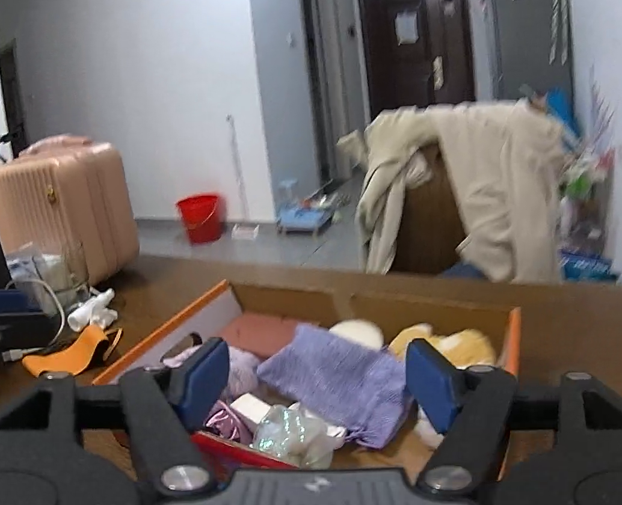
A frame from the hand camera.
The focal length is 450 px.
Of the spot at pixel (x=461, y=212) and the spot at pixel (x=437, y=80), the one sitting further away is the spot at pixel (x=437, y=80).
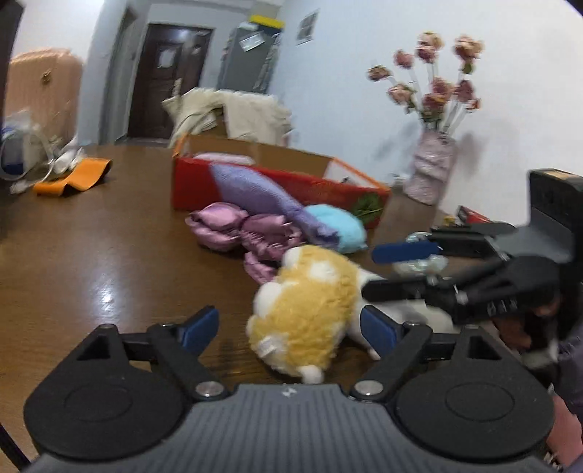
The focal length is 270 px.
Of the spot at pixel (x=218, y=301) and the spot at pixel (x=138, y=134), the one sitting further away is the spot at pixel (x=138, y=134).
